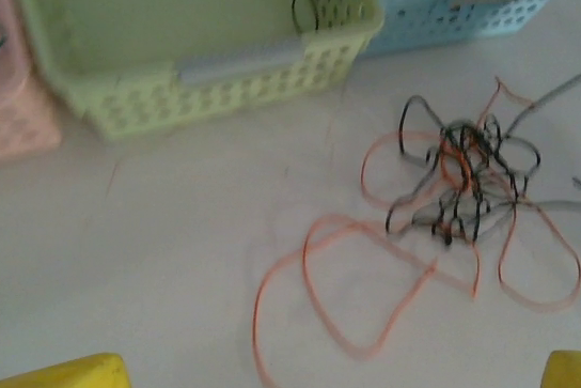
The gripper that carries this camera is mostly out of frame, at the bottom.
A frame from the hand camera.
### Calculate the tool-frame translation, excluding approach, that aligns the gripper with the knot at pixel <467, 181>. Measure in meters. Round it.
0.11 m right, then 0.05 m down

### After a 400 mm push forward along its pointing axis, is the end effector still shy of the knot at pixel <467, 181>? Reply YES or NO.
NO

